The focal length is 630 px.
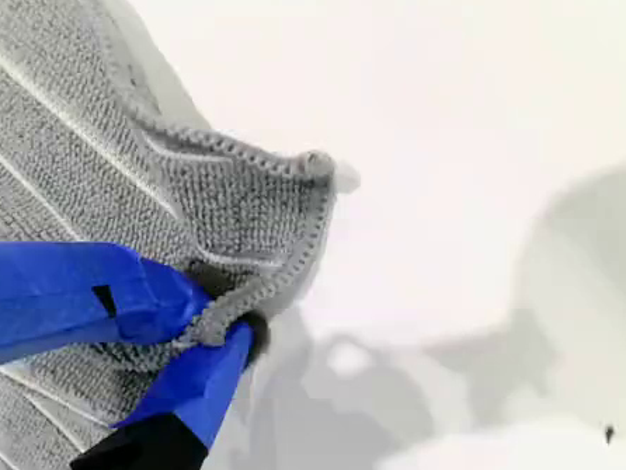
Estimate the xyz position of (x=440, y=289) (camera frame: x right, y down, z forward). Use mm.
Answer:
(25, 11, 124)

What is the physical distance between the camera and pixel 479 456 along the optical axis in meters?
0.13

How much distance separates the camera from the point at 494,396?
0.416 ft

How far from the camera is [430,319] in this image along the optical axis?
0.13 meters

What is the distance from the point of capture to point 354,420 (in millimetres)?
141

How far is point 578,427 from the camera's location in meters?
0.12

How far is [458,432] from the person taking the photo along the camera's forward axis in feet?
0.43

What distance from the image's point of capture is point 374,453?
0.14 m

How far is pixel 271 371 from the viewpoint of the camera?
14.5 centimetres

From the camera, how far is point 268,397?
5.83 inches
